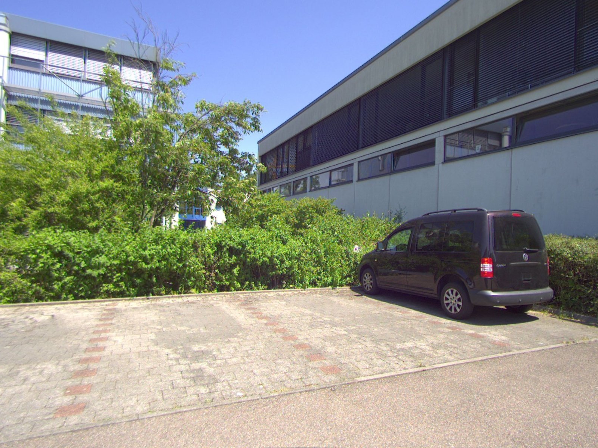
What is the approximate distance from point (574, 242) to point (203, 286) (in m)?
7.74

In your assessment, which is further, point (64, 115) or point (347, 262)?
point (347, 262)

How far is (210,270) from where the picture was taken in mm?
8598

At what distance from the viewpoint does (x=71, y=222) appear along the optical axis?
790 centimetres

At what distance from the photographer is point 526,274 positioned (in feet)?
19.7

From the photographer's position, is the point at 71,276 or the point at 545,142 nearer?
the point at 71,276

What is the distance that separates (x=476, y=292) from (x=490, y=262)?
55 cm

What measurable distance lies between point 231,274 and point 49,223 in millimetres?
4308

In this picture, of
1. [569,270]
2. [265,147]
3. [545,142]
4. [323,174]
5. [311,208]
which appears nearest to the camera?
[569,270]

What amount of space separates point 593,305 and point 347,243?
5396mm

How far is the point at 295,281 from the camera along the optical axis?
9.24 m

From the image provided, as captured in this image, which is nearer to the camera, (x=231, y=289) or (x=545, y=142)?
(x=231, y=289)

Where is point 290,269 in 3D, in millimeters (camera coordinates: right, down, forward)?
(-213, 1078, 9022)

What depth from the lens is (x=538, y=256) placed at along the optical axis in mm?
6151

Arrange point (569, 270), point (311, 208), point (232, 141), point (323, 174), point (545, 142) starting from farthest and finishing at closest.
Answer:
point (323, 174) > point (311, 208) > point (232, 141) > point (545, 142) > point (569, 270)

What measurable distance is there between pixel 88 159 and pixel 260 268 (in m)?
4.53

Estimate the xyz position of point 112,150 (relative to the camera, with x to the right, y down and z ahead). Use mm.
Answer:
(-4363, -1655, 8689)

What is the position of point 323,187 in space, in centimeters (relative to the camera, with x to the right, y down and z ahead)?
(146, -207, 2157)

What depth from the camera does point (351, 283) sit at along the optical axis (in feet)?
32.7

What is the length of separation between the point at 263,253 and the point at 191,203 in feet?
13.3

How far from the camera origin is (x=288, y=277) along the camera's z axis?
9.44m

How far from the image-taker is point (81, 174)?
8.11 meters

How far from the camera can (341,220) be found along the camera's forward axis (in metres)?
13.3
